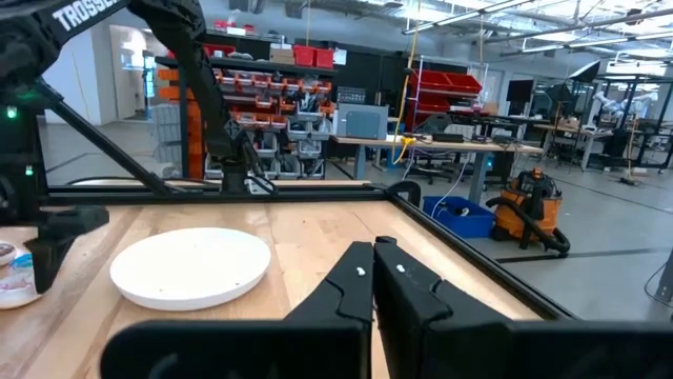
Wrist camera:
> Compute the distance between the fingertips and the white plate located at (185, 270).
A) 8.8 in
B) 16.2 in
B
